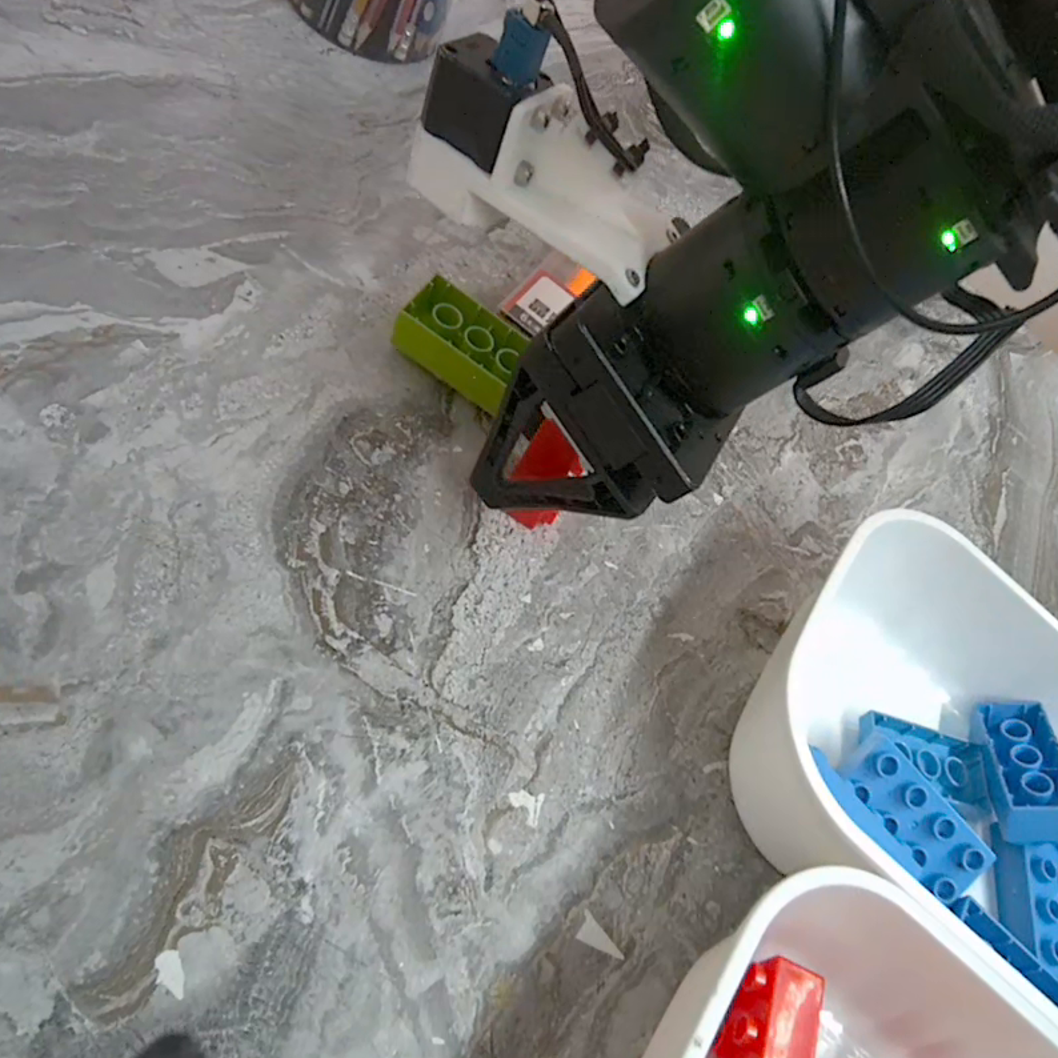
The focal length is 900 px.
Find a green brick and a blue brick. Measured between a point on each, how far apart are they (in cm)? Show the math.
Green brick: at (452, 333), depth ≈ 38.8 cm
Blue brick: at (1038, 806), depth ≈ 38.5 cm
Difference across the image ≈ 31.7 cm
Depth difference = 38.8 - 38.5 = 0.3 cm
Straight-line distance = √(difference across the image² + depth difference²) = √(31.7² + 0.3²) = 31.7 cm
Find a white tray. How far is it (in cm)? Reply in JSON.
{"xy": [914, 640], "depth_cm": 43.6}
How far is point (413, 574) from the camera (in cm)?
34.5
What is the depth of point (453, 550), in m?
0.358
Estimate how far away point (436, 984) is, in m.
0.282
